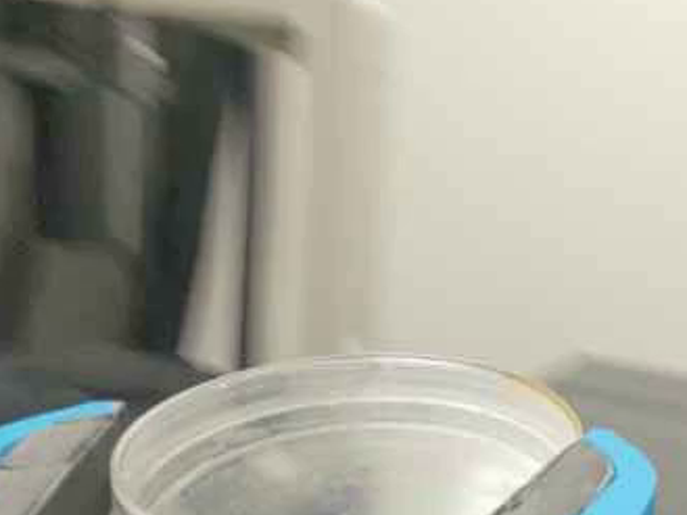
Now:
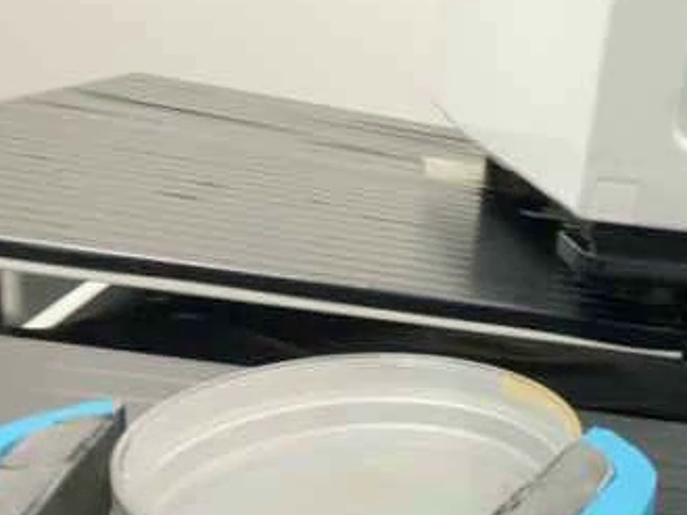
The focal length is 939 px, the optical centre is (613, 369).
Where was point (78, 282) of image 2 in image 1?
out of view
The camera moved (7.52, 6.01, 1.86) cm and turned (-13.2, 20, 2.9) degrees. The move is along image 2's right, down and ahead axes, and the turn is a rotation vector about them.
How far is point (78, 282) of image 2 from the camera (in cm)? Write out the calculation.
Same point in image 1: out of view, so can't triangulate
Depth ~ 37.1 cm
